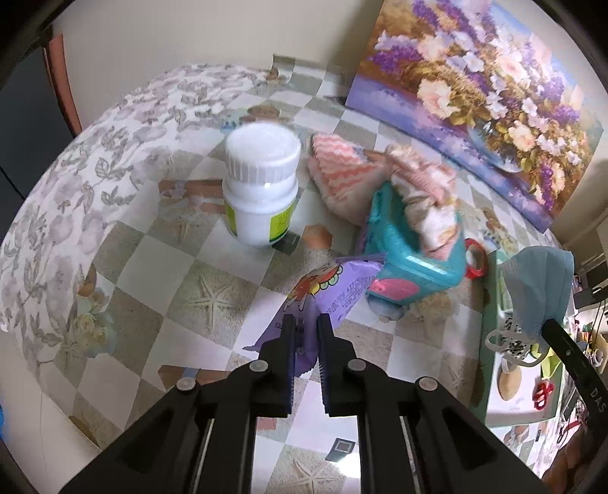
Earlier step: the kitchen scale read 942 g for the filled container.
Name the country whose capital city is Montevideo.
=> Montevideo is the capital of Uruguay.
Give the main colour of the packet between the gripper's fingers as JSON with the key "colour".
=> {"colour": "purple"}
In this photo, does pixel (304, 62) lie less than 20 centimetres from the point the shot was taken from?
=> no
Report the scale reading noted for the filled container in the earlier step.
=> 942 g
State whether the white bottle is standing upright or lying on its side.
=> Standing upright
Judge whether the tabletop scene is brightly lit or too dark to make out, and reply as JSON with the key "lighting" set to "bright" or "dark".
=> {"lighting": "bright"}
